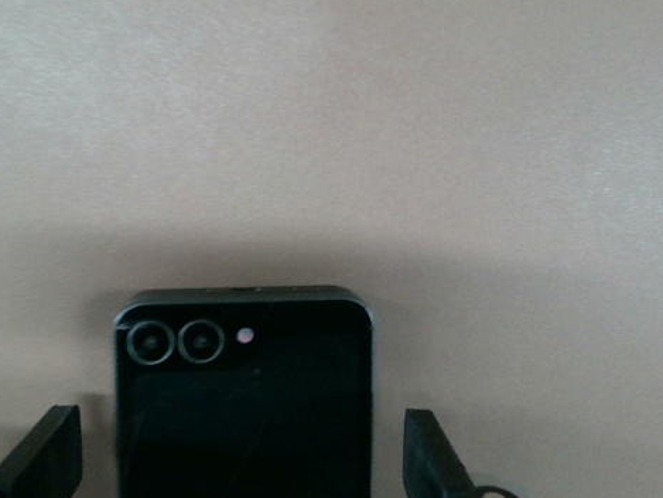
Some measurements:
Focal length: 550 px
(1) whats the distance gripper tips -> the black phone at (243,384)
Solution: Close to 1.2 inches.
